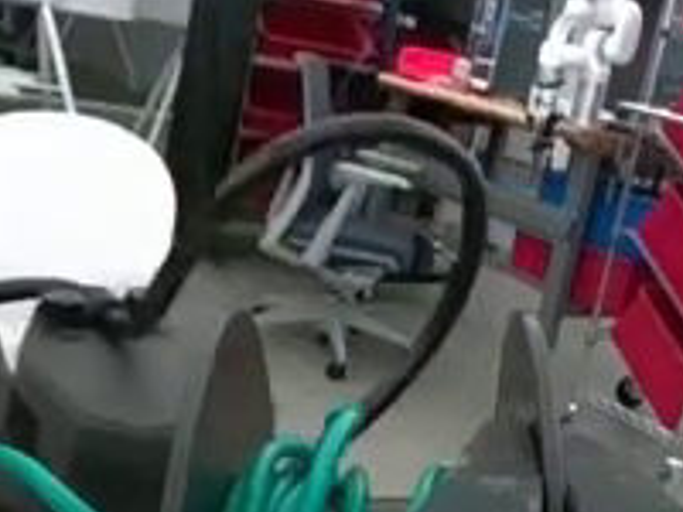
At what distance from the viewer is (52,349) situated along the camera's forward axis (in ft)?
0.956

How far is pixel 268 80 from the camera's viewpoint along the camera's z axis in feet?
15.281

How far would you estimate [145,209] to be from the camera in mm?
1971

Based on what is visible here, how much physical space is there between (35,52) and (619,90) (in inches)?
99.01

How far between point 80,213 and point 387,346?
2.242 metres

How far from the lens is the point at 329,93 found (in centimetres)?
414.2

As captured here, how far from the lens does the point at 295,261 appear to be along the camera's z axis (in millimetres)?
3863

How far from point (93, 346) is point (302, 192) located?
3552 millimetres

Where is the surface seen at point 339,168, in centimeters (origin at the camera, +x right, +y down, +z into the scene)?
(0.2, -29.7, 383.2)

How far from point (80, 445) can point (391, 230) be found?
3716 millimetres

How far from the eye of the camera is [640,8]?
11.422 ft

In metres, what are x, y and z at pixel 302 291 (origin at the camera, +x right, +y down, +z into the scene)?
(-0.144, 0.142, 4.344)

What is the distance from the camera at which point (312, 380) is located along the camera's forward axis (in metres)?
3.605

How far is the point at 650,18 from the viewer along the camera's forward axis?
3.467 meters

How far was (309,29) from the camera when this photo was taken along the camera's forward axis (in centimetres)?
467.1

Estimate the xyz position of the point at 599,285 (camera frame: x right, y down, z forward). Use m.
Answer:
(0.842, 0.095, 3.542)

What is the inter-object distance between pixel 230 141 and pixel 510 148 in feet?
4.115
